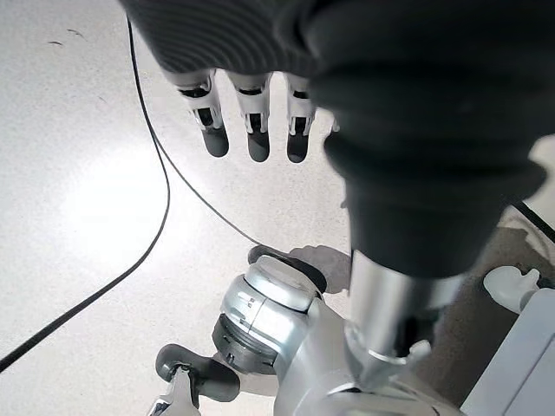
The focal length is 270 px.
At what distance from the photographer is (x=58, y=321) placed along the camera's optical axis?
616 mm

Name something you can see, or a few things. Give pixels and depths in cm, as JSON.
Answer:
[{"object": "floor", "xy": [77, 191], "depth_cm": 60.6}]

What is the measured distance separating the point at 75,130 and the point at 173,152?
0.22m

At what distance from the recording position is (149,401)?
621mm

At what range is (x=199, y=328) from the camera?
62.7 cm

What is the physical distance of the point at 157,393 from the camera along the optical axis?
2.040ft

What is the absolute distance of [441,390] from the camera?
0.68 m

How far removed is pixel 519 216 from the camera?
0.68 meters

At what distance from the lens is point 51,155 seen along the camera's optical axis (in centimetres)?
60.2

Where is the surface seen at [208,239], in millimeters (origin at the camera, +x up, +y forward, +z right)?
(-23, 630, -152)

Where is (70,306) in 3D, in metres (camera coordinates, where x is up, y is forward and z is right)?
(-0.173, 0.611, -0.456)

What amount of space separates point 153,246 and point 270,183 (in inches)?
12.33

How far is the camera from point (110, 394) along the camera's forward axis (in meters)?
0.62

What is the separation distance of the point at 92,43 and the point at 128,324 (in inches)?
25.47

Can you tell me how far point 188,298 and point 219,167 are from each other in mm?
317
